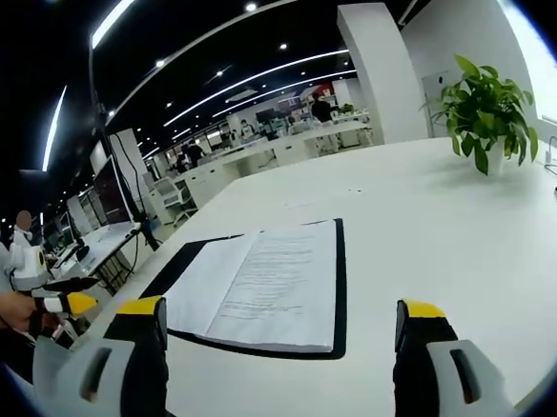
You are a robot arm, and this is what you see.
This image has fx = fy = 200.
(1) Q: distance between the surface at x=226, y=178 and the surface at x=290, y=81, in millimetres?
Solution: 4688
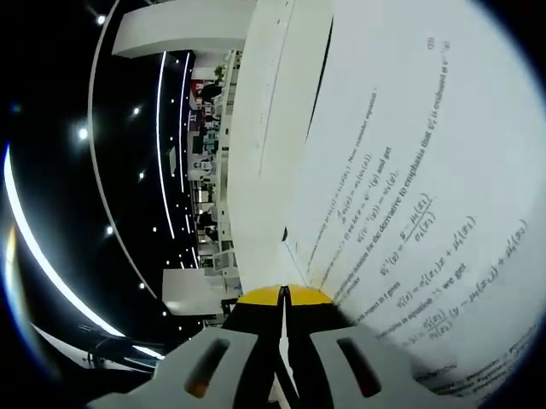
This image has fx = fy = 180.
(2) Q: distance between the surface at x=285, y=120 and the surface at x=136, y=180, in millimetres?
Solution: 4492
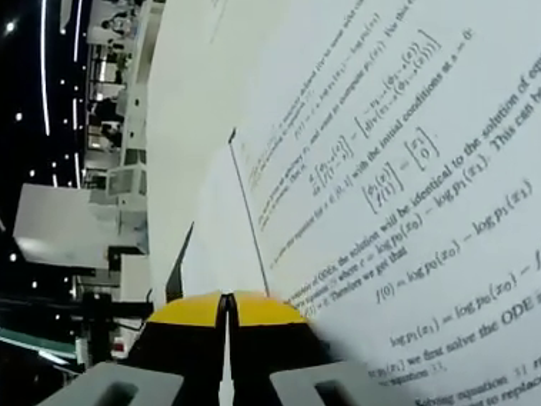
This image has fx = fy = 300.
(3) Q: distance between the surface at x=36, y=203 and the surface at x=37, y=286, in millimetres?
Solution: 1776
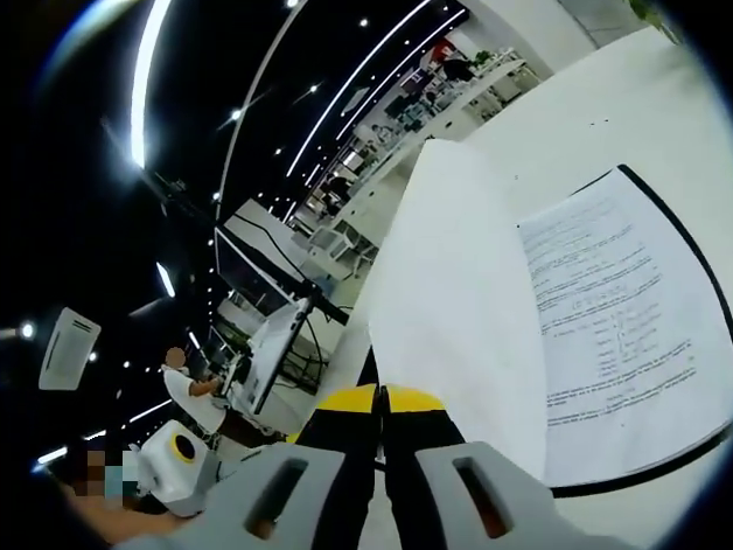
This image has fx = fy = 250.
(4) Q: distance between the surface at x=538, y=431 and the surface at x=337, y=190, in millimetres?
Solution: 4873
